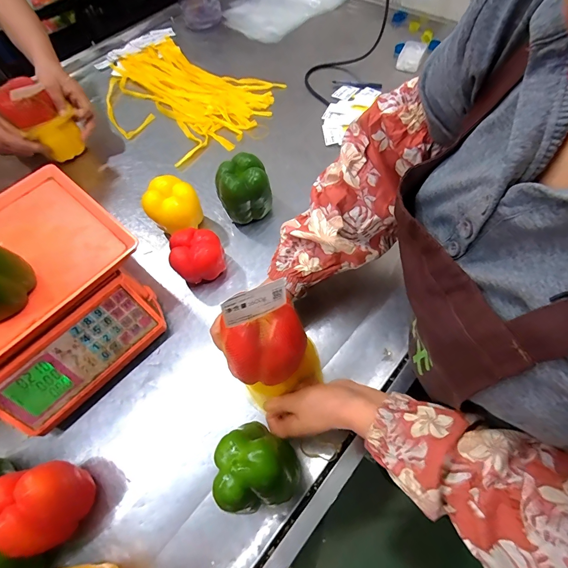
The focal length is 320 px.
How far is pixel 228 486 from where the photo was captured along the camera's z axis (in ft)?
0.94

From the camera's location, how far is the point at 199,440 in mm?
410

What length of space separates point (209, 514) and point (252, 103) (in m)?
0.76

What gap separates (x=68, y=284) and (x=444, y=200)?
1.388 feet

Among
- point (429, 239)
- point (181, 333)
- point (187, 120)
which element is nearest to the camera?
point (429, 239)

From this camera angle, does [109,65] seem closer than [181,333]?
No

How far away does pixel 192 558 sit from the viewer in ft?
1.16

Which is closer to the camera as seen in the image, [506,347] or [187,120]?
[506,347]

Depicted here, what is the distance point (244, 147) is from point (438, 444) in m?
0.62

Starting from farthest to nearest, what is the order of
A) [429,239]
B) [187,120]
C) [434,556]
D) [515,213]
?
1. [434,556]
2. [187,120]
3. [429,239]
4. [515,213]

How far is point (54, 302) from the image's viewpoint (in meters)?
0.38

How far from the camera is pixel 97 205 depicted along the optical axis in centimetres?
44.2

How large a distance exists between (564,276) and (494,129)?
0.12 metres

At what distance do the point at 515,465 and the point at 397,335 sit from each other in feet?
0.70

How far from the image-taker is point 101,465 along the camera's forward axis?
40.4 centimetres

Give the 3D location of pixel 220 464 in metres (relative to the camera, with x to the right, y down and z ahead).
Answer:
(-0.059, 0.170, 0.301)

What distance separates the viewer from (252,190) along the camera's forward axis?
51.1 cm

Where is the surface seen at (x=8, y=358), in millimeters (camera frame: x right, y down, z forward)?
(-324, 87, 374)

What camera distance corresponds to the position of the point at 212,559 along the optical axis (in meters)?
0.35

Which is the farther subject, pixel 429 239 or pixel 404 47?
pixel 404 47

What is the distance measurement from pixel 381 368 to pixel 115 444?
0.36 metres

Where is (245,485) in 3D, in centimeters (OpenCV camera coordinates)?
(-3.4, 17.9, 28.4)

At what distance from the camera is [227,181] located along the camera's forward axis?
0.50 meters
